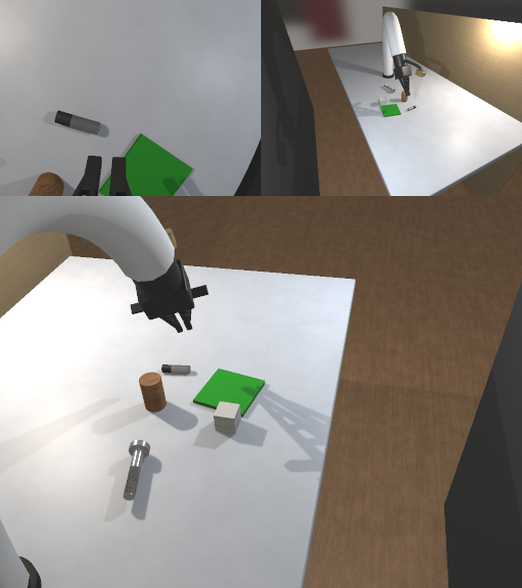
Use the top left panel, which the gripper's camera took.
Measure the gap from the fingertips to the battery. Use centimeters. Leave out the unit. 8.7
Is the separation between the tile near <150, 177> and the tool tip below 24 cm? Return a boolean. true
